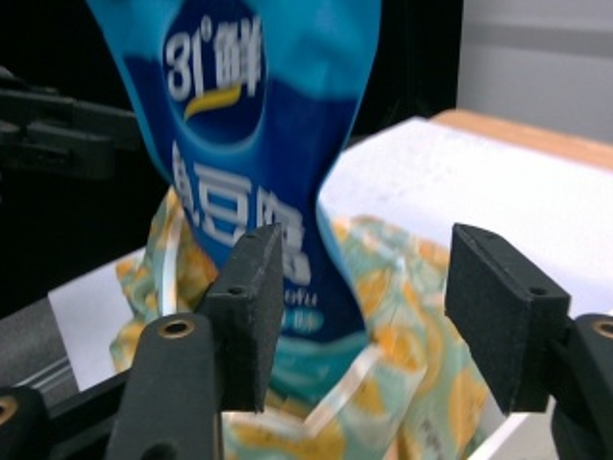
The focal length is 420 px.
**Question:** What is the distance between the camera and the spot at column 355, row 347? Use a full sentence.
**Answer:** The camera is separated from the spot at column 355, row 347 by 199 millimeters.

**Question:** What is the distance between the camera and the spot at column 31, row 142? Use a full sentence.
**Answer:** The camera is separated from the spot at column 31, row 142 by 235 millimeters.

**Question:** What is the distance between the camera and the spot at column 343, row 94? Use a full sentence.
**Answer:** The camera is separated from the spot at column 343, row 94 by 132 millimeters.

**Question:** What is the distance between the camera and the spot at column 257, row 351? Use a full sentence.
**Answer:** The camera is separated from the spot at column 257, row 351 by 77 millimeters.

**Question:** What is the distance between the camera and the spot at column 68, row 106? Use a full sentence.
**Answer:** The camera is separated from the spot at column 68, row 106 by 254 millimeters.

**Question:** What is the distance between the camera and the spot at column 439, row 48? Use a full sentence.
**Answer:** The camera is separated from the spot at column 439, row 48 by 1370 millimeters.

